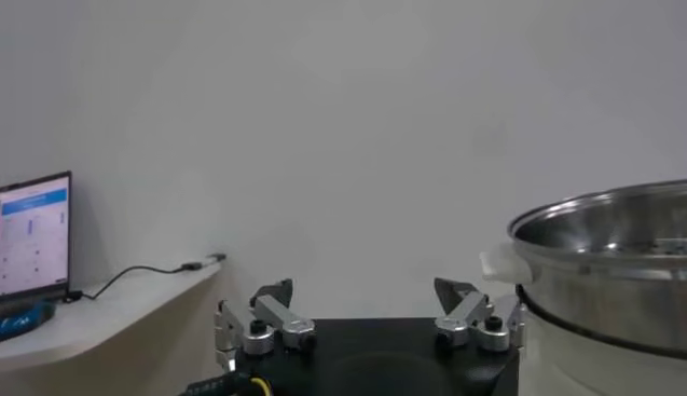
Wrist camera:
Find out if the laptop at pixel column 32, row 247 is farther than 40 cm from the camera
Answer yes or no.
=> Yes.
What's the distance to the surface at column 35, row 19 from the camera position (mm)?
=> 731
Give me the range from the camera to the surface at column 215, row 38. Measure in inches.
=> 26.7
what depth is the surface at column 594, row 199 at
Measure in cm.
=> 44.6
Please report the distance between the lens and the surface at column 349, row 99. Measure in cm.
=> 65.0
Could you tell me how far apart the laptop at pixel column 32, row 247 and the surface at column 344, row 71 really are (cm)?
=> 70.8
